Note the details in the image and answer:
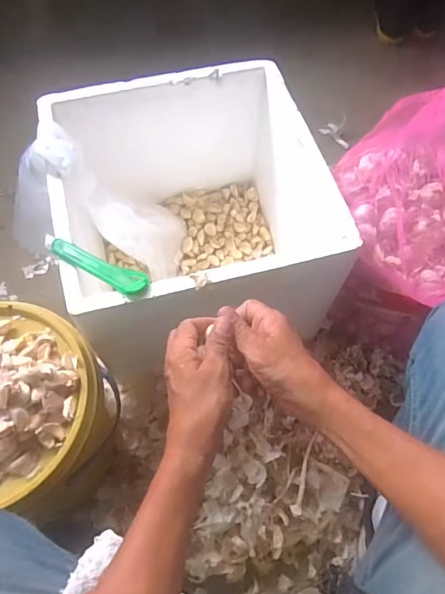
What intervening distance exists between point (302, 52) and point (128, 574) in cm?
164.1

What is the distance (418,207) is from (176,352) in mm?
484

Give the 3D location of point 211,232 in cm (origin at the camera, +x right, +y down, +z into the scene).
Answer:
(-2.3, -13.1, 93.3)

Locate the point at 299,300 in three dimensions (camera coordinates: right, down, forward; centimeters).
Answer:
(14.8, 0.7, 88.7)

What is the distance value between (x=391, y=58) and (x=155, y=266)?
46.12 inches

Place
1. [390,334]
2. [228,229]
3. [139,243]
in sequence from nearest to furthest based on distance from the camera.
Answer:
[139,243] → [390,334] → [228,229]

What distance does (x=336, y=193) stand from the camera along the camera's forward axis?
65.3 cm

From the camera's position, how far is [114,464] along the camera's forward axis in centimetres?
77.1

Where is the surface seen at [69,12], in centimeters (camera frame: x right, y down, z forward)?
(-51.3, -95.5, 154.8)

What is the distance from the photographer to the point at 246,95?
0.799 m

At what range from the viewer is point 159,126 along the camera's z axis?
79.5 centimetres

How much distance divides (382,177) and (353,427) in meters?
0.459

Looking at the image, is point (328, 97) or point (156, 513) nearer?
point (156, 513)

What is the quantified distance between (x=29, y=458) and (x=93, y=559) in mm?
206

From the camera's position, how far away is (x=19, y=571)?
0.369 metres

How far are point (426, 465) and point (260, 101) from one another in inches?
25.60

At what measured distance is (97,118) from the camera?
2.442 feet

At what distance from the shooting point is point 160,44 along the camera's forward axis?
164.9 centimetres

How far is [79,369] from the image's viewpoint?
599 mm

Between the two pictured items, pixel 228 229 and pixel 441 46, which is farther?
pixel 441 46

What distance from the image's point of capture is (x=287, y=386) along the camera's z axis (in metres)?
0.426

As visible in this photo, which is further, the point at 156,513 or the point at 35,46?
the point at 35,46

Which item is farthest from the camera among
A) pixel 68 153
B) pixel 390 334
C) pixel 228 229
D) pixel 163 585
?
pixel 228 229
